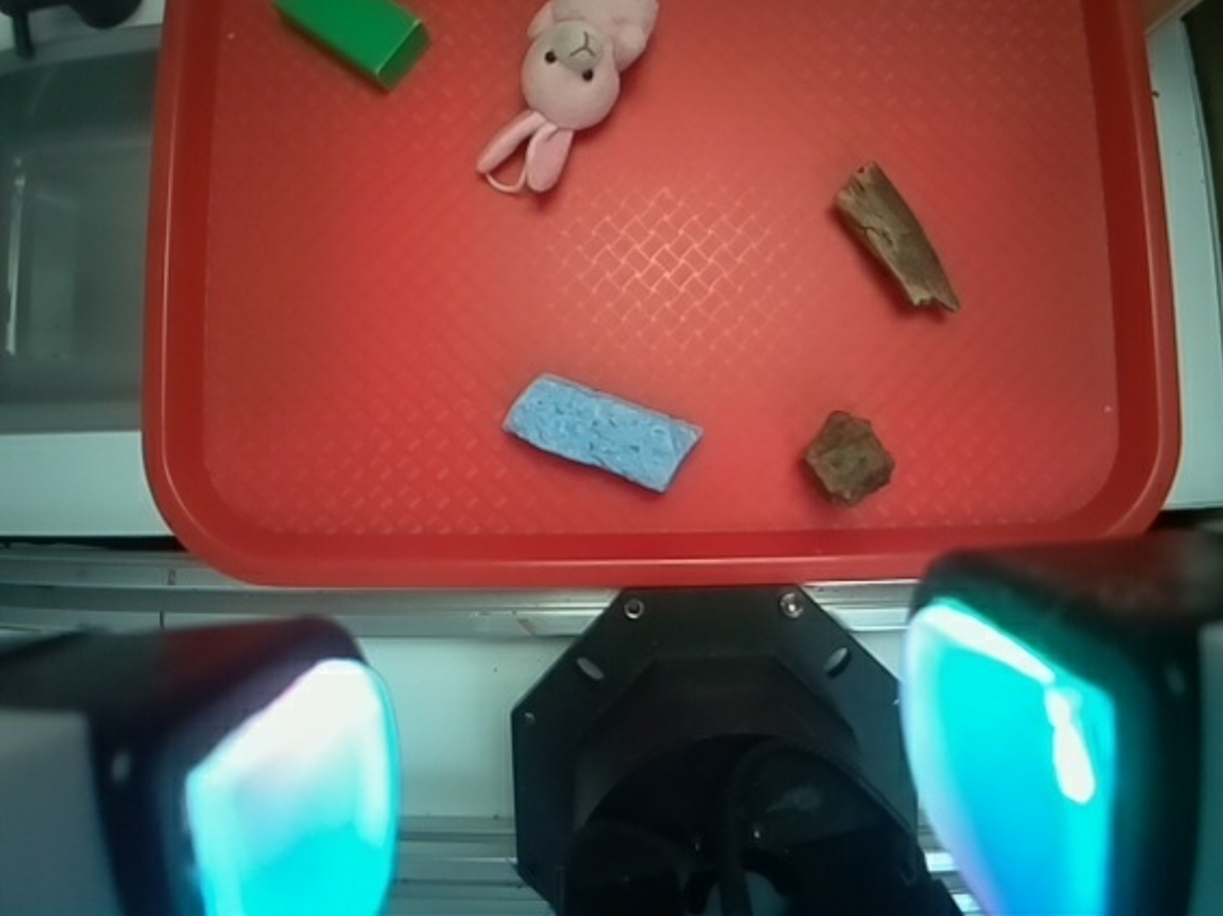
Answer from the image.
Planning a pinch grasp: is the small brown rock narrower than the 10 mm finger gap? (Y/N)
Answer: N
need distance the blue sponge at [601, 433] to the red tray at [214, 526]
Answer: 153 mm
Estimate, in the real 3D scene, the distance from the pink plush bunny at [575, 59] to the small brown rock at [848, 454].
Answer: 180 mm
